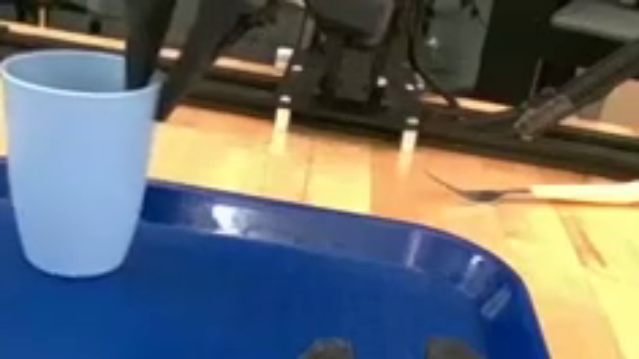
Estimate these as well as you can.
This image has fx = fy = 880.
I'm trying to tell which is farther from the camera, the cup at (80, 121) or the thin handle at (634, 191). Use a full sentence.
Depth comparison of the cup at (80, 121) and the thin handle at (634, 191): the farther is the thin handle.
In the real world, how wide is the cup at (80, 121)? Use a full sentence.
Width-wise, the cup at (80, 121) comes in at 0.069 metres.
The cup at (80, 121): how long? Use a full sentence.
Physically, the cup at (80, 121) is about 0.120 metres in length.
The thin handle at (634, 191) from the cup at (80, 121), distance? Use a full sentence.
The segment joining the thin handle at (634, 191) and the cup at (80, 121) has a length of 0.473 metres.
